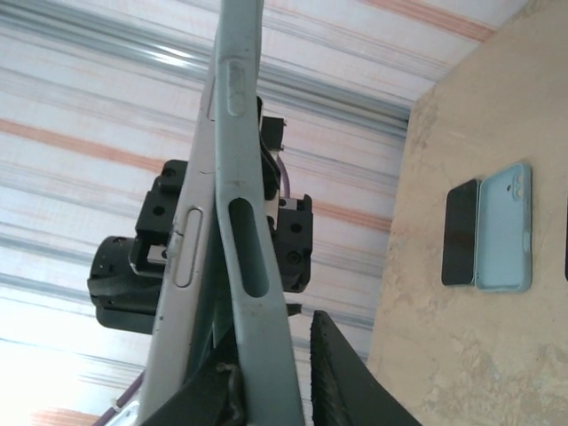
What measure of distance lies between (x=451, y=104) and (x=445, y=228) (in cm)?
24.2

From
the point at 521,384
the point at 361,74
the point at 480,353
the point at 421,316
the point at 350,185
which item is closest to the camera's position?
the point at 521,384

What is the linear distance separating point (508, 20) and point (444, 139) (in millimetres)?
191

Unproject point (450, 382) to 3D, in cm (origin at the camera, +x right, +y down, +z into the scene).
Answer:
(21.4, 21.8, 44.1)

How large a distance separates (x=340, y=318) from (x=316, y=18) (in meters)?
0.594

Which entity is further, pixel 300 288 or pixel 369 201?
pixel 369 201

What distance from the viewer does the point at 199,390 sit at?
64mm

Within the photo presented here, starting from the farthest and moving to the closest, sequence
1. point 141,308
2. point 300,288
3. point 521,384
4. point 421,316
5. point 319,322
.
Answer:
1. point 421,316
2. point 521,384
3. point 141,308
4. point 300,288
5. point 319,322

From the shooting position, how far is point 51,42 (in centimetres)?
76.1

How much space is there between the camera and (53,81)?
75.1 centimetres

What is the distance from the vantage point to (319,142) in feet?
2.658

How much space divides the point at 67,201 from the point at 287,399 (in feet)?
2.597

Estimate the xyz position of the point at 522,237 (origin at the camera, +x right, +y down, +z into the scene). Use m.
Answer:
(0.263, 0.029, 0.379)

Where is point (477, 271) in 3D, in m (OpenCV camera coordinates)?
(0.246, 0.076, 0.435)

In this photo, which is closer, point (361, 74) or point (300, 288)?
point (300, 288)

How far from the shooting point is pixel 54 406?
0.664m

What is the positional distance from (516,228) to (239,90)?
1.335ft

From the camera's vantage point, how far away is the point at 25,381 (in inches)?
26.10

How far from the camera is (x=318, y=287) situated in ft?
2.506

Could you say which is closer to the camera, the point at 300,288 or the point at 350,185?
the point at 300,288

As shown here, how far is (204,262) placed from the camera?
0.285ft

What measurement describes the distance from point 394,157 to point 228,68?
0.784 m

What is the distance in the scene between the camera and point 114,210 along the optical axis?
2.398ft
